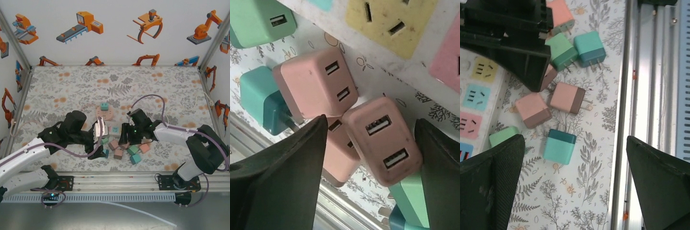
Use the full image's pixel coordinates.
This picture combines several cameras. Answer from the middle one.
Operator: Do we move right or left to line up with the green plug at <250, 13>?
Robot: left
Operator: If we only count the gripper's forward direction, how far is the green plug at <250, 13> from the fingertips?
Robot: 0.051 m
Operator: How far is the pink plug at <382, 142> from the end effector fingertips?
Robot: 0.025 m
